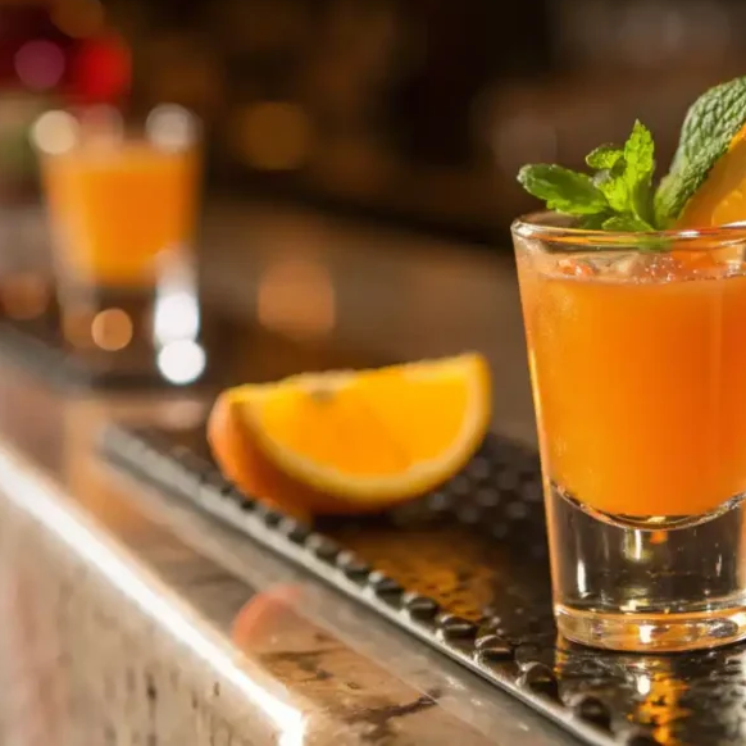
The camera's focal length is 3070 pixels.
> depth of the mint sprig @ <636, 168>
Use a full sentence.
The mint sprig @ <636, 168> sits 546 mm from the camera.
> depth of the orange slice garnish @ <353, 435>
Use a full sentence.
The orange slice garnish @ <353, 435> sits 648 mm from the camera.
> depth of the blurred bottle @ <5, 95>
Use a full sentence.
The blurred bottle @ <5, 95> sits 946 mm from the camera.
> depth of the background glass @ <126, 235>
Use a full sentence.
The background glass @ <126, 235> sits 864 mm from the camera.
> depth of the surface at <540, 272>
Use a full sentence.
The surface at <540, 272> sits 555 mm from the camera.
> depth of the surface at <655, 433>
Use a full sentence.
The surface at <655, 433> sits 548 mm from the camera.
